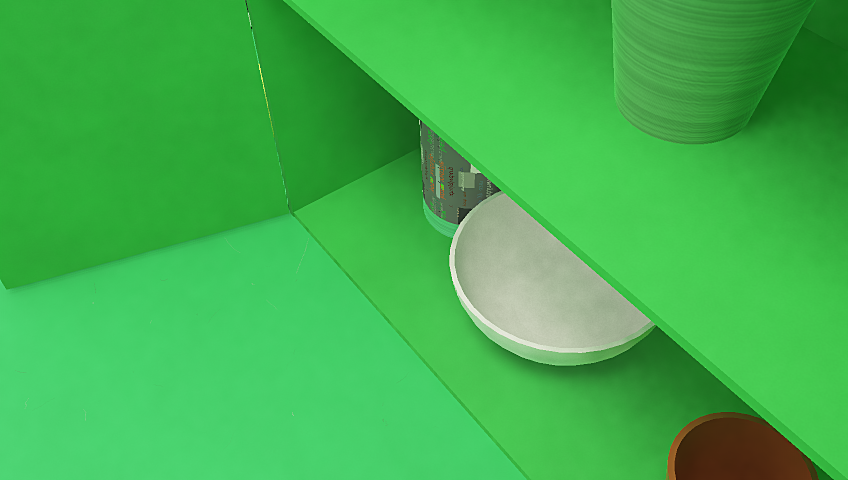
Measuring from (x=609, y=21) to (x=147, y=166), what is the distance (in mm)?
300

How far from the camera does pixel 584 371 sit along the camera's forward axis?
0.521m

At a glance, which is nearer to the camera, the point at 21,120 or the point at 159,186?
the point at 21,120

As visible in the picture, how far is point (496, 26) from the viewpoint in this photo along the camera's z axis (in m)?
0.420

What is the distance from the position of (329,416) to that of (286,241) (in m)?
0.145

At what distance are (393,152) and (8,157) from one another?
259 mm

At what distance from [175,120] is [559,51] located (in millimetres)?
250

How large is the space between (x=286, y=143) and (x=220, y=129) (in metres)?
0.046

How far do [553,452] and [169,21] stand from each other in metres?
0.322

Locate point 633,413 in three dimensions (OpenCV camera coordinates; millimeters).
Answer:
(121, 100, 501)

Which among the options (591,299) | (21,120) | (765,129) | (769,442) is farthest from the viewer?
(591,299)

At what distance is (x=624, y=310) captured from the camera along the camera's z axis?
0.538 meters

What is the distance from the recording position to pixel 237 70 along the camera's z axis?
52.1 cm

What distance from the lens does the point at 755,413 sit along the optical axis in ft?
1.635

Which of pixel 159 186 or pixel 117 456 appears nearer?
pixel 117 456

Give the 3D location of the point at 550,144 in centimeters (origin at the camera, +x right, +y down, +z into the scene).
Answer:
(5.3, -4.0, 36.2)

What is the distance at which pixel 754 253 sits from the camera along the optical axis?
0.319 m

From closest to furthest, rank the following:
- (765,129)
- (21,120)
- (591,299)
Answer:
(765,129) < (21,120) < (591,299)

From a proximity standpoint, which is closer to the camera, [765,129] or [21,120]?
[765,129]

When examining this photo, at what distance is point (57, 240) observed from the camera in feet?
1.854

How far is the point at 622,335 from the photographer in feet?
1.707

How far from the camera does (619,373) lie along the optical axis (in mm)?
519

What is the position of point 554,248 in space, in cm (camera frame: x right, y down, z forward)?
(8.6, 0.6, 57.3)
